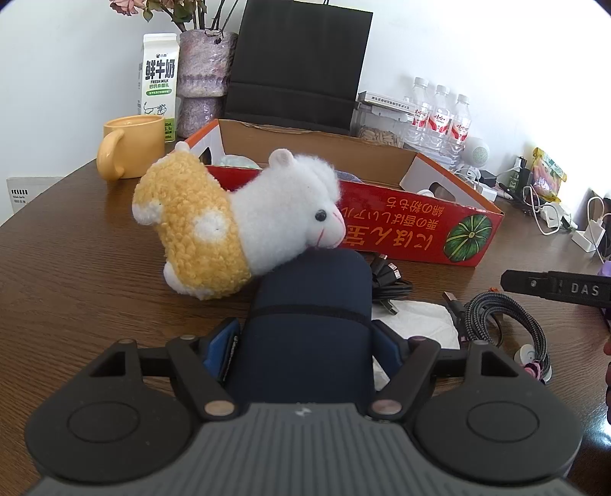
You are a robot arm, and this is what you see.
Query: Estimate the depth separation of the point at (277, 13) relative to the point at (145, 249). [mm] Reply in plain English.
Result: Along the depth axis, the point at (277, 13) lies beyond the point at (145, 249) by 190 mm.
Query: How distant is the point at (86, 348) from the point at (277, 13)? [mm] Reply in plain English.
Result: The real-world distance between the point at (277, 13) and the point at (86, 348) is approximately 602 mm.
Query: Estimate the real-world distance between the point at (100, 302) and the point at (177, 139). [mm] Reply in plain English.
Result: distance from the point at (100, 302) to the point at (177, 139) is roughly 482 mm
